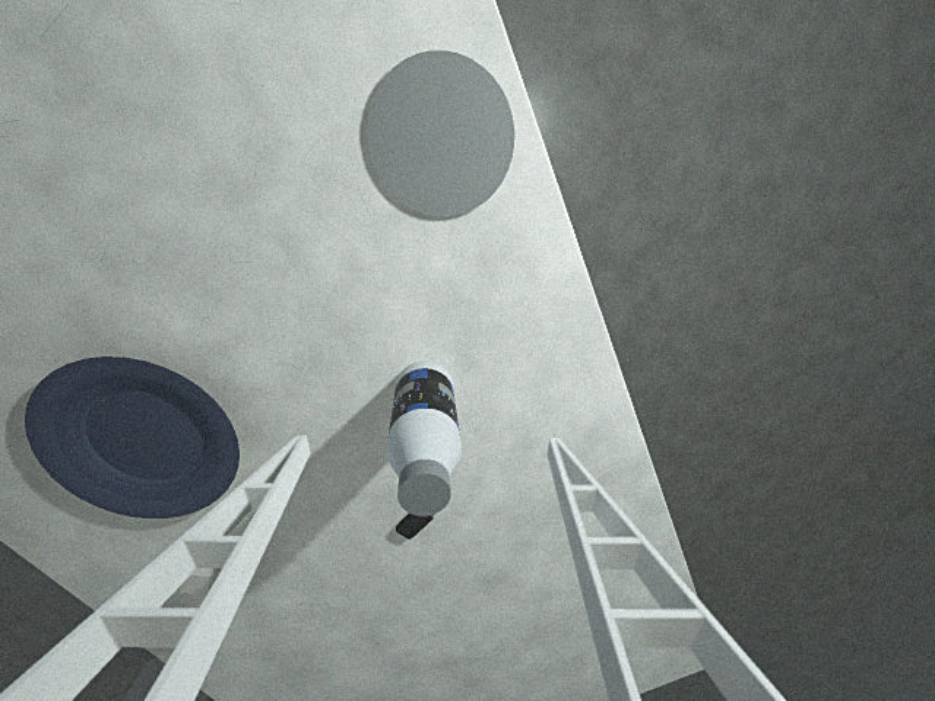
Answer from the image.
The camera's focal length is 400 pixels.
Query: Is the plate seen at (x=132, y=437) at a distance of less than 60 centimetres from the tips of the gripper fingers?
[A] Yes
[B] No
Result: [A] Yes
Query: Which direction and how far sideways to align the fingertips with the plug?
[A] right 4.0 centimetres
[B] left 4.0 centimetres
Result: [B] left 4.0 centimetres
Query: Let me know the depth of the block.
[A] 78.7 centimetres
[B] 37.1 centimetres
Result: [B] 37.1 centimetres
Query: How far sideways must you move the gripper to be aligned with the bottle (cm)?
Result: left 1.3 centimetres
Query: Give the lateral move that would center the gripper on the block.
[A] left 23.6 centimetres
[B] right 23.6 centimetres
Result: [A] left 23.6 centimetres
